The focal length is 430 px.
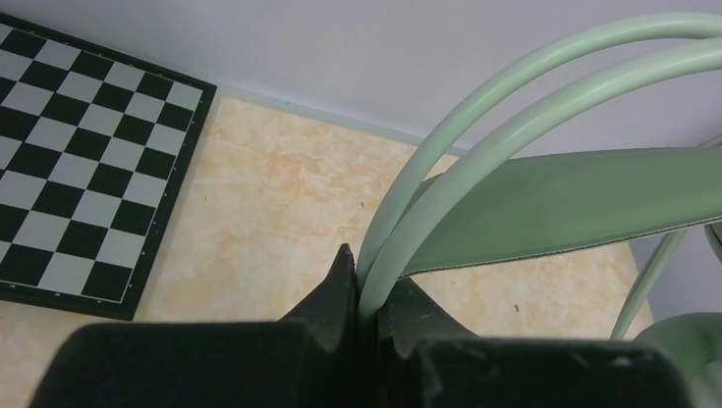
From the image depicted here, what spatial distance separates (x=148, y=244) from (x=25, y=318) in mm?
121

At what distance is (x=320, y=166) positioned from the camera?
60.6 centimetres

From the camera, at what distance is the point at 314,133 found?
0.628 m

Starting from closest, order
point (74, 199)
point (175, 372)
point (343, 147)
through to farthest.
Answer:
point (175, 372), point (74, 199), point (343, 147)

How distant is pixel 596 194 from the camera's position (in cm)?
10.3

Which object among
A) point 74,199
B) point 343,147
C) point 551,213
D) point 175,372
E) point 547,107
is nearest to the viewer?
point 175,372

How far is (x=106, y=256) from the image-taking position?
43.0 cm

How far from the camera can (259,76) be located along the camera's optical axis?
60.5cm

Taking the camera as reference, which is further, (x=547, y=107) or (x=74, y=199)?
(x=74, y=199)

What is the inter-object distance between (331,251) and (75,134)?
0.321 m

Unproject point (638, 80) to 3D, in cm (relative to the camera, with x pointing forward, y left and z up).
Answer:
(7.8, -5.3, 2.3)

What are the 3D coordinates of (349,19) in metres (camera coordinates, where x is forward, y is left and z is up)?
(0.522, 0.014, 0.230)

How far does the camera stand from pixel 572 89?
8.0 centimetres

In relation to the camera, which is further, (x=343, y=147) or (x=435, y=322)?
(x=343, y=147)

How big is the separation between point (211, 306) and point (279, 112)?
293 mm

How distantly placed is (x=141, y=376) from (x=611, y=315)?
0.816m

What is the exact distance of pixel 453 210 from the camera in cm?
10.7

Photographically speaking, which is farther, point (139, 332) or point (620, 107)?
point (620, 107)

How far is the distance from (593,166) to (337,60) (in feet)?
1.699

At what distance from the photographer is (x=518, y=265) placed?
66.9 centimetres

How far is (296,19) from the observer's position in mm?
522

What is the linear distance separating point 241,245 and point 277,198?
8.1 centimetres

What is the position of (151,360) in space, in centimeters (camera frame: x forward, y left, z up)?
(3.7, 1.8, -1.3)
